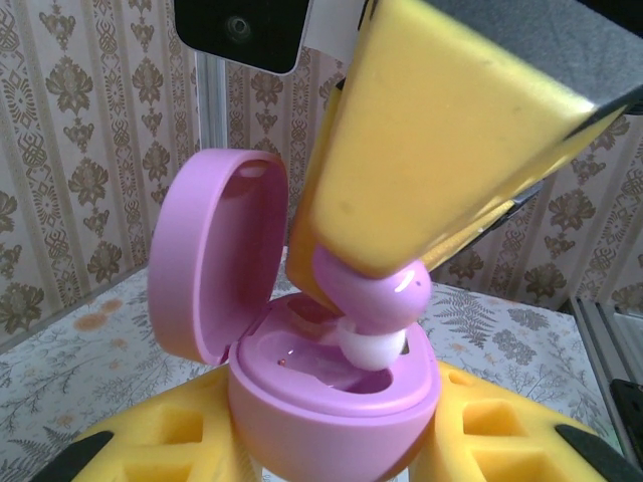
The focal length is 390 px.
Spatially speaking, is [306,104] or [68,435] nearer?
[68,435]

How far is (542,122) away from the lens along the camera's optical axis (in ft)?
0.167

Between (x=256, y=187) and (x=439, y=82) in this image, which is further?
(x=256, y=187)

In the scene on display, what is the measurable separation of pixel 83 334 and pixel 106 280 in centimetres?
15.9

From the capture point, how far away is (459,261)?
740mm

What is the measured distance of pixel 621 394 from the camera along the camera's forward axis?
1.565 feet

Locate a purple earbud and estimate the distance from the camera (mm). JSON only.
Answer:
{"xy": [373, 291], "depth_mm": 60}

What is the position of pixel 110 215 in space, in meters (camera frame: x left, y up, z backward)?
(0.349, 0.043, -0.632)

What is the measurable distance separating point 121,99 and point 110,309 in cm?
32.2

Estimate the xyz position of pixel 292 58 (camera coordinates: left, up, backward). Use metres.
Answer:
(0.011, 0.061, -0.131)

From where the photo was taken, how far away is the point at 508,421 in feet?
0.217

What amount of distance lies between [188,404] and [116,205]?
661mm

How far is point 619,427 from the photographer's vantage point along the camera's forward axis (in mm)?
438

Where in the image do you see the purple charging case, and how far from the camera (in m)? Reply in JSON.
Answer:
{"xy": [332, 402], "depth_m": 0.057}

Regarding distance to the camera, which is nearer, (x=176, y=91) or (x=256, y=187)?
(x=256, y=187)

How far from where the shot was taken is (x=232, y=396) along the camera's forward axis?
65 millimetres

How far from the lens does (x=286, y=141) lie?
30.41 inches

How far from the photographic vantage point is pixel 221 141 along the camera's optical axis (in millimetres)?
812

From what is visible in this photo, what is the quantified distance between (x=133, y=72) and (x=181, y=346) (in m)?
0.678
